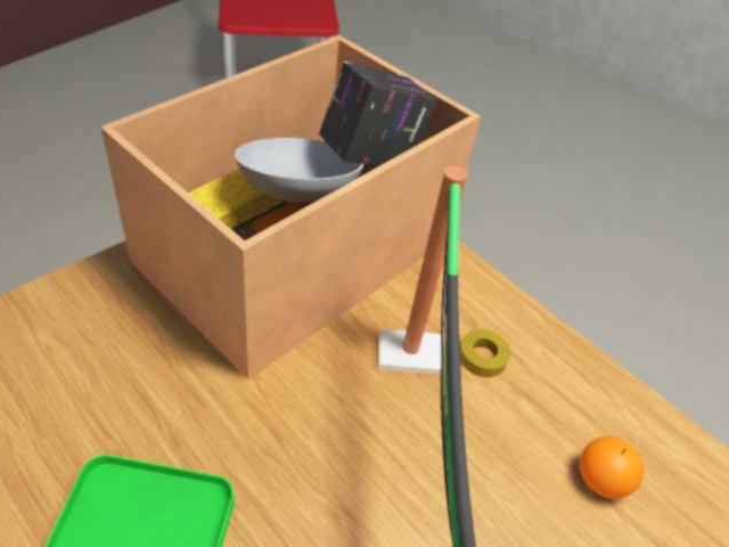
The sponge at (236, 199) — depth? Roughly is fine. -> About 85 centimeters from the camera.
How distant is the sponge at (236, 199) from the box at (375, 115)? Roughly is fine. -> Looks like 21 centimeters.
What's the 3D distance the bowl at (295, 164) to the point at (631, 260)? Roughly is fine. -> Around 183 centimeters, point to point.
